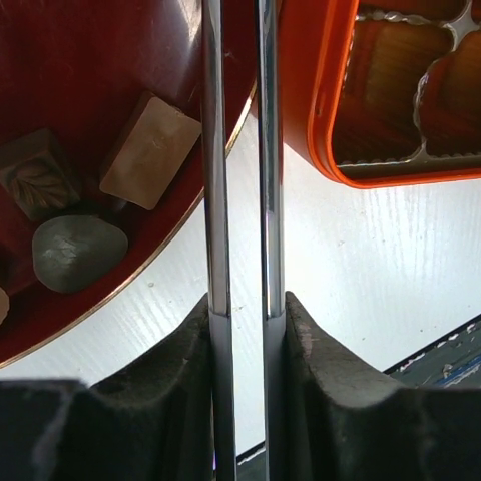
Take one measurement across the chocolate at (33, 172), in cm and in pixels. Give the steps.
True size: about 2.5 cm
Endpoints: (15, 140), (56, 212)
Size in the image = sqrt((56 - 15)^2 + (212 - 140)^2) = 83 px
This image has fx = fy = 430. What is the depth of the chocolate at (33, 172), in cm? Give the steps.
Depth = focal length * true size / size in the image = 430 * 2.5 / 83 = 13.0 cm
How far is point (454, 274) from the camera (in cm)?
29.9
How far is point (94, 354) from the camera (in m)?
0.21
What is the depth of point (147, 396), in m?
0.06
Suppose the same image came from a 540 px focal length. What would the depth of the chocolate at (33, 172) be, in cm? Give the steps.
Depth = focal length * true size / size in the image = 540 * 2.5 / 83 = 16.3 cm
